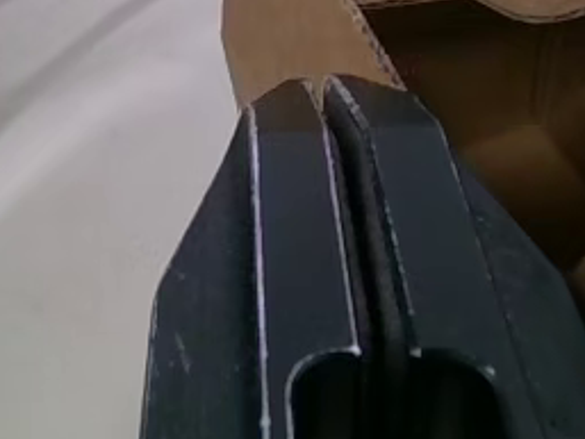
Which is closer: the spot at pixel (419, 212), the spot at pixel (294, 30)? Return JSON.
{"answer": "spot at pixel (419, 212)"}
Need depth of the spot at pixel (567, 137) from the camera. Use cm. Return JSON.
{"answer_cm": 16}
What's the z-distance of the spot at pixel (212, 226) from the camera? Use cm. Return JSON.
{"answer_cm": 7}
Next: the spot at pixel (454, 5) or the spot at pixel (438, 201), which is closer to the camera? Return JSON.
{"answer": "spot at pixel (438, 201)"}
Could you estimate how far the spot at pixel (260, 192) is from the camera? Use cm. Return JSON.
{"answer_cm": 7}
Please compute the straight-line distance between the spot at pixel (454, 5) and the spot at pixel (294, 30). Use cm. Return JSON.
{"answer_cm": 3}
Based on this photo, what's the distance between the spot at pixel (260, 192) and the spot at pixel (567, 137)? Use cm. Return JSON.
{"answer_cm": 10}
